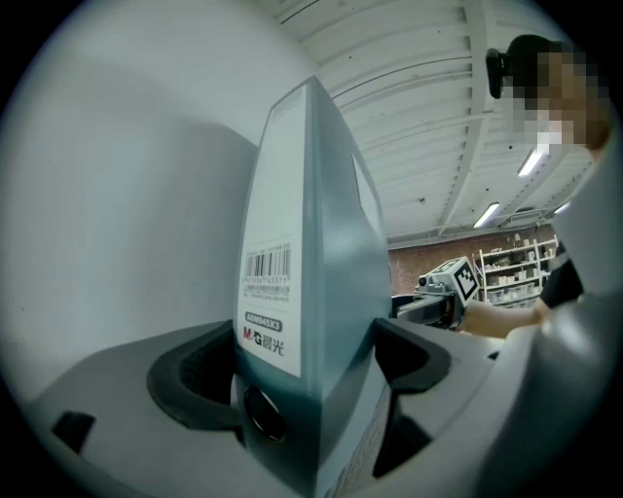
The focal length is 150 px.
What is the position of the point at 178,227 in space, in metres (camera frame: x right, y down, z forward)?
(-0.108, -0.017, 0.095)

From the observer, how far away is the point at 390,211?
116.29 inches

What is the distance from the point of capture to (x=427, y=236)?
4084 mm

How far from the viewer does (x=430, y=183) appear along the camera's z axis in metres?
1.933

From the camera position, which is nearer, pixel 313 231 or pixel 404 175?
pixel 313 231

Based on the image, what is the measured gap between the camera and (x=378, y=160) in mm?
1702

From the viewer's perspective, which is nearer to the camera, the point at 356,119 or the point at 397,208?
the point at 356,119

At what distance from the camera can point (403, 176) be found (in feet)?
6.287

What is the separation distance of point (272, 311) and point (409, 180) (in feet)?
8.935

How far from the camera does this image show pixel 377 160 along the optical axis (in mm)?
1702

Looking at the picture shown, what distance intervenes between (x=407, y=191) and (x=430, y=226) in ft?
6.820

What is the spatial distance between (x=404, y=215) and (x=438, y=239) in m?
2.238

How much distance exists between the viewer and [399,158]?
1.604 m

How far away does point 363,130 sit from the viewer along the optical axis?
1.326 m

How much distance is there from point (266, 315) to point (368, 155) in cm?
215.0

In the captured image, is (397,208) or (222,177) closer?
(222,177)

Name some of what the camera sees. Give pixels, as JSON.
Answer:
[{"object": "barcode label", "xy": [268, 266]}]

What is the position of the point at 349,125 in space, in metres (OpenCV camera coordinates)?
(0.420, -1.326, 1.286)
